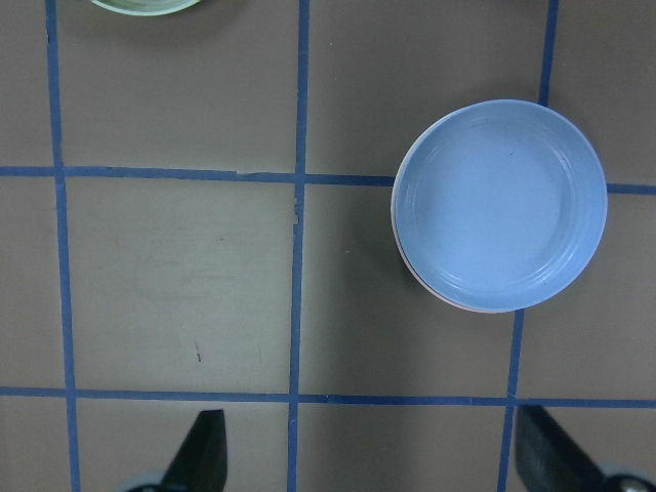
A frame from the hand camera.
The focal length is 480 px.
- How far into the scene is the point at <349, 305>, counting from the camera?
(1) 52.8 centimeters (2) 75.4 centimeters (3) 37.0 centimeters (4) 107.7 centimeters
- 1
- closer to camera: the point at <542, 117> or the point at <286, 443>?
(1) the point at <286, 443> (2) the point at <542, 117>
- 2
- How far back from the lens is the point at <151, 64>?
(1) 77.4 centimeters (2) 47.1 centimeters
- 2
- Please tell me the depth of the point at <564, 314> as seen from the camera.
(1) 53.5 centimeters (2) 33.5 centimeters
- 1
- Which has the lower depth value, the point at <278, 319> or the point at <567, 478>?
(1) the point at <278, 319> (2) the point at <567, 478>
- 2
